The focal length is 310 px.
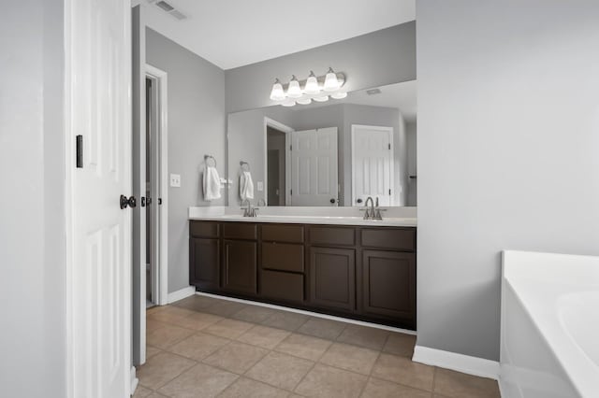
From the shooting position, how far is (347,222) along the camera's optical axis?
241 cm

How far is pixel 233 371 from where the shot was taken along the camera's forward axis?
1.75 meters

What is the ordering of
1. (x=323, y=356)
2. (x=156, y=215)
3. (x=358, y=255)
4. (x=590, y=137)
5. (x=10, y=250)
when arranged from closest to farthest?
1. (x=10, y=250)
2. (x=590, y=137)
3. (x=323, y=356)
4. (x=358, y=255)
5. (x=156, y=215)

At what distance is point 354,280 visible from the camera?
2387mm

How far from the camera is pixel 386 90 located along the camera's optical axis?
2.78 meters

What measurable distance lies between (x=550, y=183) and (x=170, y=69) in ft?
10.2

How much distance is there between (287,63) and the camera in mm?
3229

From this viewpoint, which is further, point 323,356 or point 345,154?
point 345,154

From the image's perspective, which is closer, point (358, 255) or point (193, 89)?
point (358, 255)

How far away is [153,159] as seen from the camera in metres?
2.85

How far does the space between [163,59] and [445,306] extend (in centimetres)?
308

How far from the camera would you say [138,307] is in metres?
1.71

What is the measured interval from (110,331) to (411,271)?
5.99ft

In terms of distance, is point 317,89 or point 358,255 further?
point 317,89

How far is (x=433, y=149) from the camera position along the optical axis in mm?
1798

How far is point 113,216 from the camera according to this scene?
118 cm

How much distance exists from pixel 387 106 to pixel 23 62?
256cm

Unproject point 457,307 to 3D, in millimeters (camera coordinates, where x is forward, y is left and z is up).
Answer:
(1745, -901, -623)

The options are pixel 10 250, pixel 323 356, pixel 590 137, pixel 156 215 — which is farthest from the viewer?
pixel 156 215

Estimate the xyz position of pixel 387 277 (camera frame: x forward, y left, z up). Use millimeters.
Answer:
(2256, -653, -577)

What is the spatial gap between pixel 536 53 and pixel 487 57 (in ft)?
0.73

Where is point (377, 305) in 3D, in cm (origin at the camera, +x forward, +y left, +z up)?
(229, -59, -80)

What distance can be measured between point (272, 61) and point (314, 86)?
67cm
